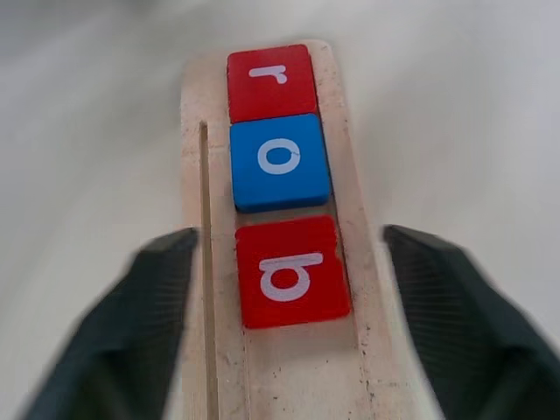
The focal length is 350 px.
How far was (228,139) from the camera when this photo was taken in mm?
126

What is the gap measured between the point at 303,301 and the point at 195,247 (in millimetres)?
36

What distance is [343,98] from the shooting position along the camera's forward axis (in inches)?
5.16

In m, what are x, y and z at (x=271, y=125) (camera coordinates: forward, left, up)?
(0.122, 0.001, 0.030)

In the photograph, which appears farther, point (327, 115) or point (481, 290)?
point (327, 115)

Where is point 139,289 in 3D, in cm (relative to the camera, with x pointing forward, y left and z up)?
(6.9, 2.7, -1.6)

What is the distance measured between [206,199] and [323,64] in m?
0.070

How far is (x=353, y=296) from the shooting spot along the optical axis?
0.340 feet

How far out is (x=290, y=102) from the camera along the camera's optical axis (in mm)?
125

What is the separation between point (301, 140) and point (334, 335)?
64mm

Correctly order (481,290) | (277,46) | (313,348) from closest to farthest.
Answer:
1. (481,290)
2. (313,348)
3. (277,46)

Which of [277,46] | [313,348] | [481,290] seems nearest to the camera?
[481,290]

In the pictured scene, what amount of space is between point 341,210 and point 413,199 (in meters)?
0.026

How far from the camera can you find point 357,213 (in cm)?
11.3

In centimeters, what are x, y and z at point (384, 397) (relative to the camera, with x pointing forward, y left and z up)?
(9.5, -3.0, -5.2)

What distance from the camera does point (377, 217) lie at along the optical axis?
0.116m

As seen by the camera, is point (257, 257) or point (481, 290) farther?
point (257, 257)

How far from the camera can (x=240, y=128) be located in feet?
0.403

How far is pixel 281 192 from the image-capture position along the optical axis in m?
0.112

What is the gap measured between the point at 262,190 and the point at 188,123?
43 mm

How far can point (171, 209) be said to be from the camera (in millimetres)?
126

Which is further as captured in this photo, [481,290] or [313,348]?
[313,348]
